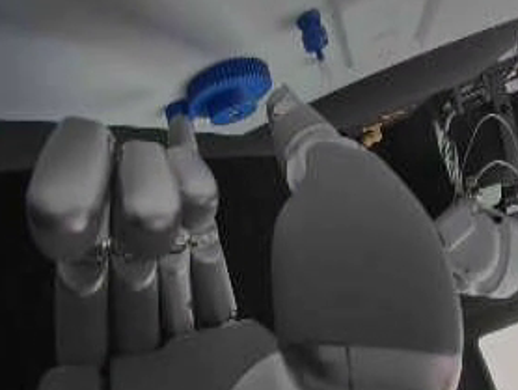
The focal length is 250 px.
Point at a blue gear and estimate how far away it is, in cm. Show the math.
Position in the image: (230, 90)
Edge pixels: (189, 105), (270, 77)
Span in the image = sqrt((270 - 189)^2 + (105 - 77)^2) = 86 px
Physical span ≈ 5.5 cm
Distance = focal length * physical span / span in the image = 250 * 5.5 / 86 = 16.0 cm
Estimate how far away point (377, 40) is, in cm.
15.3
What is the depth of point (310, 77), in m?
0.214
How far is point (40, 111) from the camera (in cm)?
11.7
